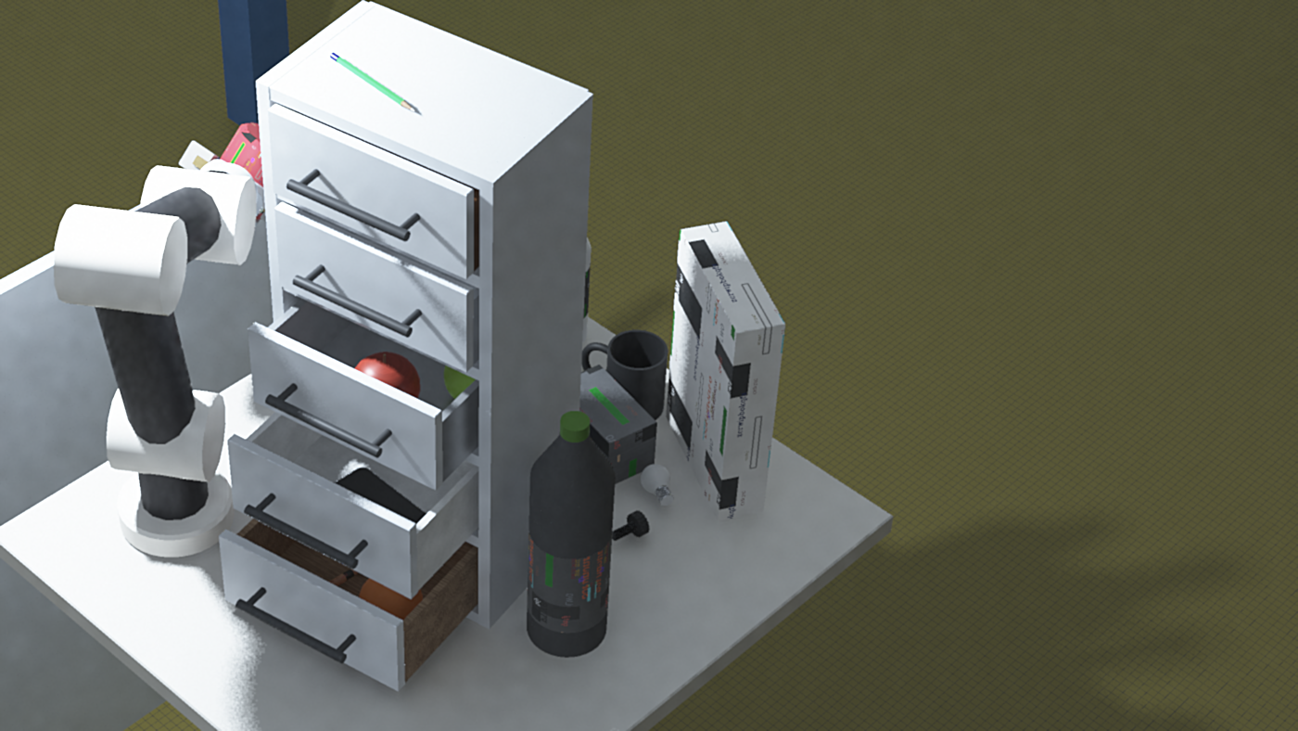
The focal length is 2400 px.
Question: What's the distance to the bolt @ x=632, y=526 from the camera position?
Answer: 2.72 m

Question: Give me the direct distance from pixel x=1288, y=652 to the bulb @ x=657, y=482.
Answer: 1.36 m

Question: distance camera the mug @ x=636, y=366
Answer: 2.90 m

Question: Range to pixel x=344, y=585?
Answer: 2.63 m

